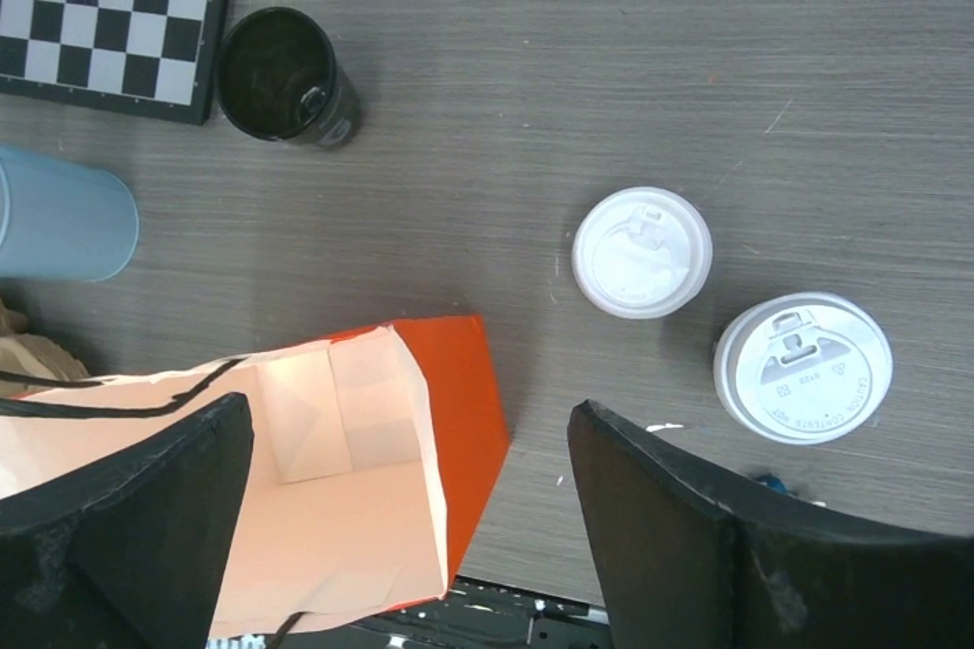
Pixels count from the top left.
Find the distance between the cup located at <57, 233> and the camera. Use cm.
46.8
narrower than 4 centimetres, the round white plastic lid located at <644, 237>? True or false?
False.
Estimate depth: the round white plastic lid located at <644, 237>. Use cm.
42.0
